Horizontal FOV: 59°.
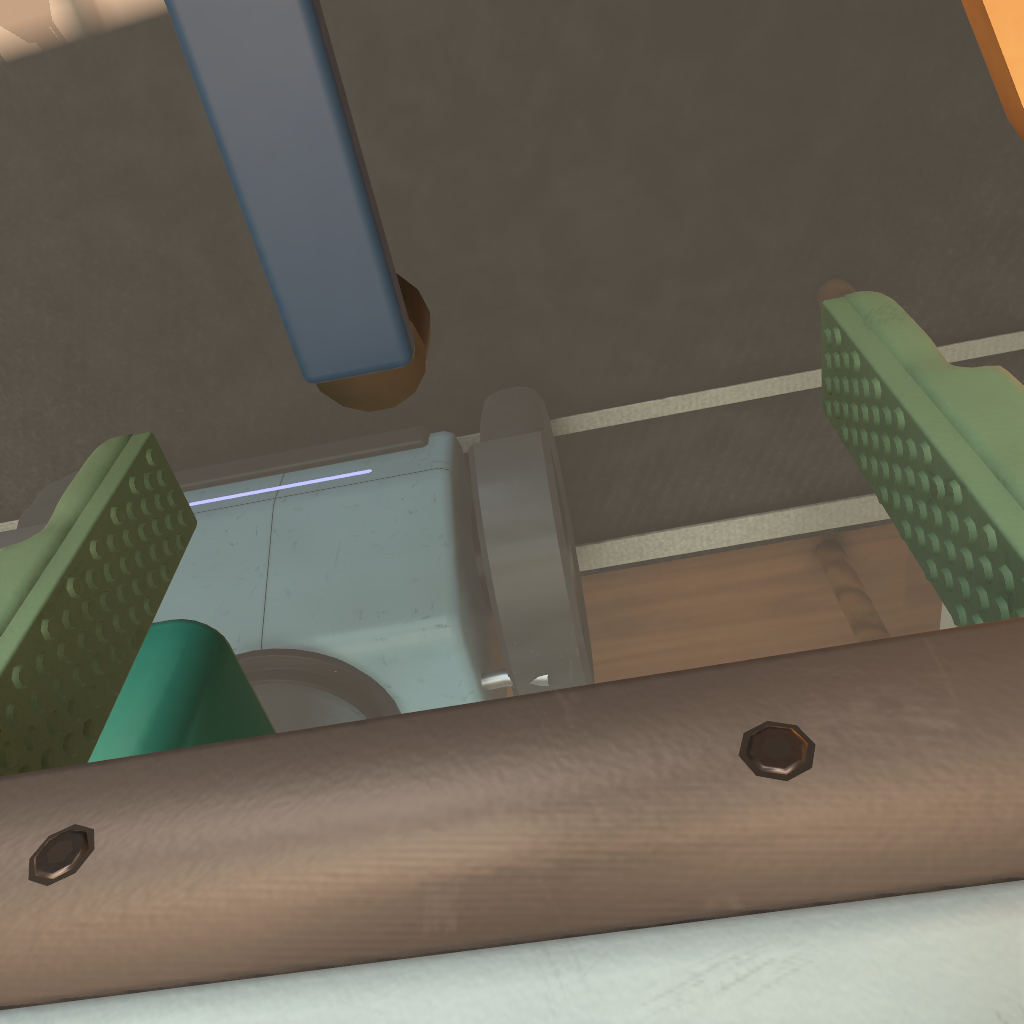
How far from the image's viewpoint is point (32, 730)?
0.108 metres

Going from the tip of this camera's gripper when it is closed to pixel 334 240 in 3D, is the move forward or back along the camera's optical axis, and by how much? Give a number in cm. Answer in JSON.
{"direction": "back", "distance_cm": 2.5}

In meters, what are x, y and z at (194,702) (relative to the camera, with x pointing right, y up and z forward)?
(-0.066, -0.039, 0.186)

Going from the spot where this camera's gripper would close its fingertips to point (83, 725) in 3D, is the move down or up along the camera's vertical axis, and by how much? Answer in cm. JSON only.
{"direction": "down", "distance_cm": 4.4}

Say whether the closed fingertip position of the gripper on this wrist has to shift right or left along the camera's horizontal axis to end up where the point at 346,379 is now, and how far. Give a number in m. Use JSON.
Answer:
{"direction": "left", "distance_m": 0.023}

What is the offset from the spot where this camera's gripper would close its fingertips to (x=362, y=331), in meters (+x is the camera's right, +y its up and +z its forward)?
(-0.018, 0.011, -0.017)

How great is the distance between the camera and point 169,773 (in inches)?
2.69

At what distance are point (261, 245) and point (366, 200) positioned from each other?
0.016 metres

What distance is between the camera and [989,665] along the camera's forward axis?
0.061 m

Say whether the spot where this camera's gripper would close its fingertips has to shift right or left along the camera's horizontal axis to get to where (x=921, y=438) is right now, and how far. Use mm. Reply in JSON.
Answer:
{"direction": "right", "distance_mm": 53}

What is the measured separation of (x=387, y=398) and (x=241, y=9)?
0.059 m

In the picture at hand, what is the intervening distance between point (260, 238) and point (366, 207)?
0.016 metres

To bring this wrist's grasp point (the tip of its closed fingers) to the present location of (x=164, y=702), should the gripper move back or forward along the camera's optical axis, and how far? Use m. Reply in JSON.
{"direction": "forward", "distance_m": 0.029}

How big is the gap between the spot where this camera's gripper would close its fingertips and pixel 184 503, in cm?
5.6

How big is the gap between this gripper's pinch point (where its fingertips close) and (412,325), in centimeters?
2.0

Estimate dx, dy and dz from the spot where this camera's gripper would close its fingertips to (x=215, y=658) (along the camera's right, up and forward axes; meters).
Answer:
(-0.061, -0.048, 0.046)

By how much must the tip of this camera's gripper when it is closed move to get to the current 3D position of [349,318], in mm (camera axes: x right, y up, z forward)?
(-20, 13, -18)

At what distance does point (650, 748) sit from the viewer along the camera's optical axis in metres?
0.061

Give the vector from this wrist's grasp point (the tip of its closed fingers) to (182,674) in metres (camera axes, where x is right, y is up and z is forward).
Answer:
(-0.065, -0.050, 0.036)

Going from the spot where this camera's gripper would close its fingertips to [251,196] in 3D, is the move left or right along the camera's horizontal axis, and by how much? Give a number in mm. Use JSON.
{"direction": "left", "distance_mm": 31}
